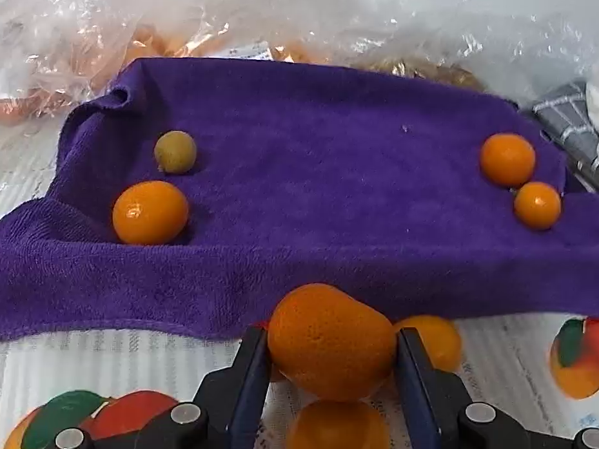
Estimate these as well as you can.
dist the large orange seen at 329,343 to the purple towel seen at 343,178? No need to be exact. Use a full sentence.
The large orange seen at 329,343 and the purple towel seen at 343,178 are 16 cm apart.
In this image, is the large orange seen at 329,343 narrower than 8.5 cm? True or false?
true
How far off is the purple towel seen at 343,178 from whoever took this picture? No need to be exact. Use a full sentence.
The purple towel seen at 343,178 sits 24 cm from the camera.
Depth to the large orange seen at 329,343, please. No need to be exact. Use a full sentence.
The large orange seen at 329,343 is at a depth of 10 cm.
